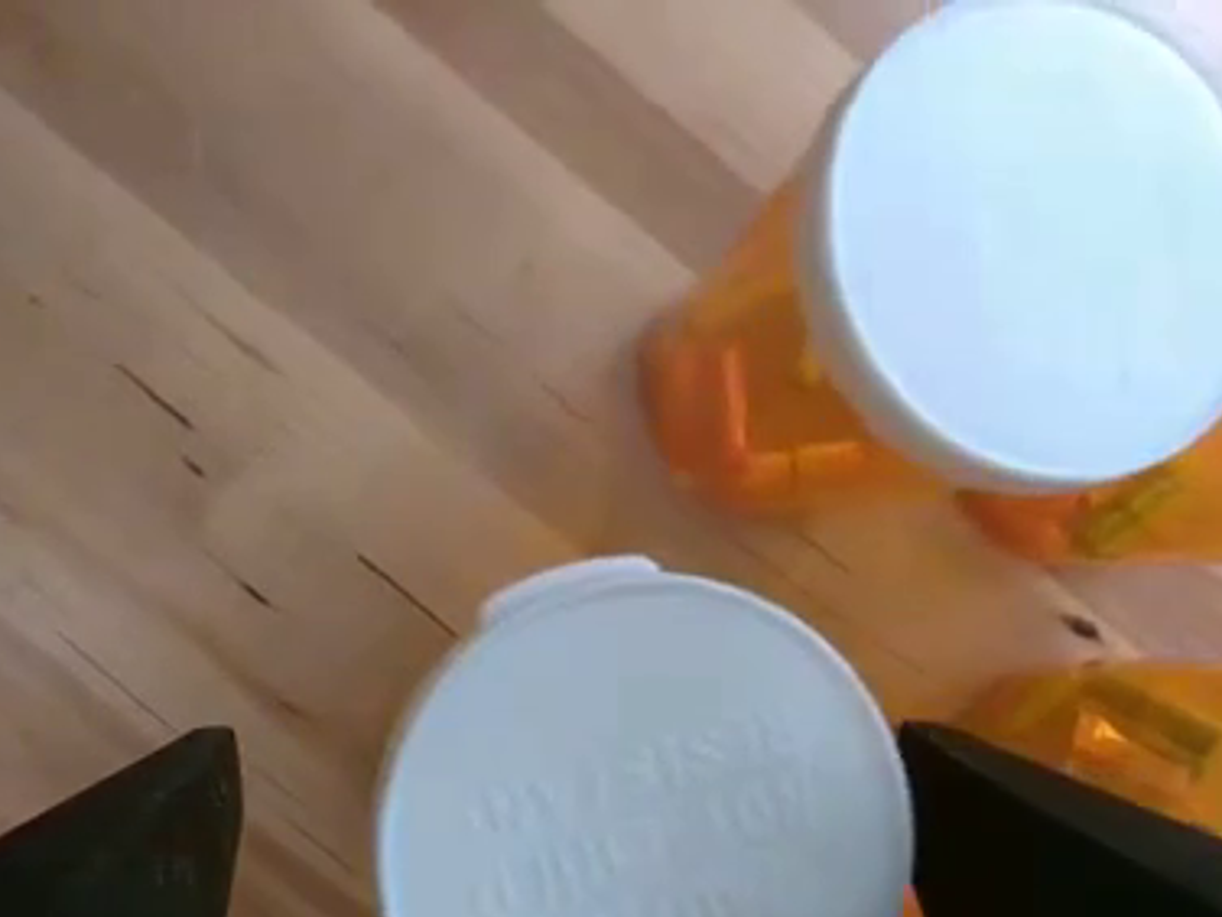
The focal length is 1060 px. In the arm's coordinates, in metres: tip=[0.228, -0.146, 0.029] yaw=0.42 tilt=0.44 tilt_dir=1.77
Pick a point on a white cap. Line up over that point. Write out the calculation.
White cap: pixel (645, 814)
Where the gripper would land: (585, 765)
Offset right in the picture ~ 0.001 m
Offset up in the picture ~ -0.001 m
Picture right, in the arm's axes = (cos(yaw), sin(yaw)) = (cos(0.42), sin(0.42)) = (0.913, 0.408)
Picture up, in the arm's axes = (-sin(yaw), cos(yaw)) = (-0.408, 0.913)
Move = offset right * picture right + offset up * picture up = 0.001 * (0.913, 0.408) + (-0.001) * (-0.408, 0.913) = (0.001, -0.001) m
Goal = tip + move = (0.228, -0.146) + (0.001, -0.001) = (0.229, -0.147) m
Length of the move = sqrt(0.001**2 + (-0.001)**2) = 0.001 m
Already lined up (within 0.02 m)? 0.001 < 0.02, so yes
